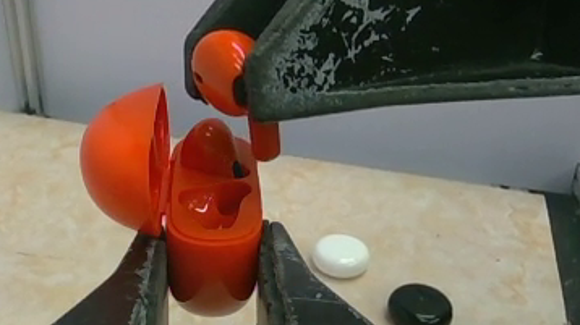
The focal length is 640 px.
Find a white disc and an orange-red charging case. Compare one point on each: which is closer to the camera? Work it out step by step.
White disc: at (341, 253), depth: about 54.8 cm
Orange-red charging case: at (213, 230), depth: about 12.6 cm
Comparison: 12.6 < 54.8
Closer: orange-red charging case
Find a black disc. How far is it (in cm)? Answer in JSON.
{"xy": [418, 308], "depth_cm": 48.5}
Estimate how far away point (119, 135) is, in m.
0.127
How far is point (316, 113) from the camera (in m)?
0.112
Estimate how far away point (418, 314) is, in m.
0.480
